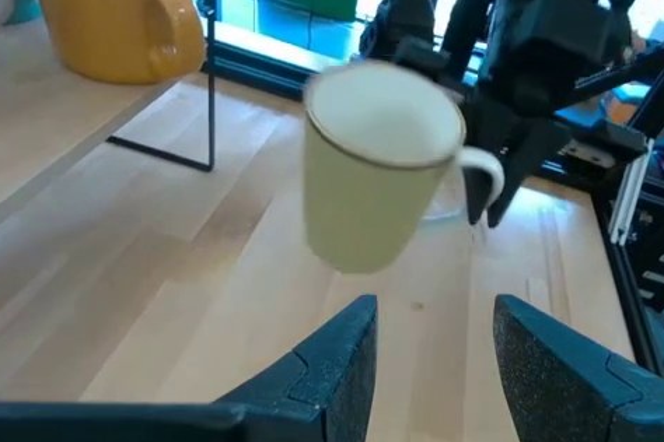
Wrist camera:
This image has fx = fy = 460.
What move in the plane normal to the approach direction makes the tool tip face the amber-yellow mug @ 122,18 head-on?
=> 20.1 cm left / 8.9 cm up.
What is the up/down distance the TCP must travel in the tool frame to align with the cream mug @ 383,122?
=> 3.0 cm up.
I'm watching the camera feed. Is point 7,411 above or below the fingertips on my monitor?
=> Below.
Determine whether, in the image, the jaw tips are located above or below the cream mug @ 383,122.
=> Below.
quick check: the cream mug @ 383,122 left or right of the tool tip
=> Left.
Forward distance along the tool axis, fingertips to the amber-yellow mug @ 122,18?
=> 25.2 cm.
